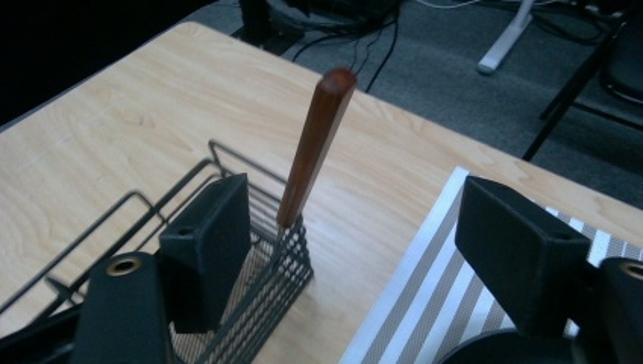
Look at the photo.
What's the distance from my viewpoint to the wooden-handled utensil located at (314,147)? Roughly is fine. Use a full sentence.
The distance from the camera to the wooden-handled utensil located at (314,147) is 13 cm.
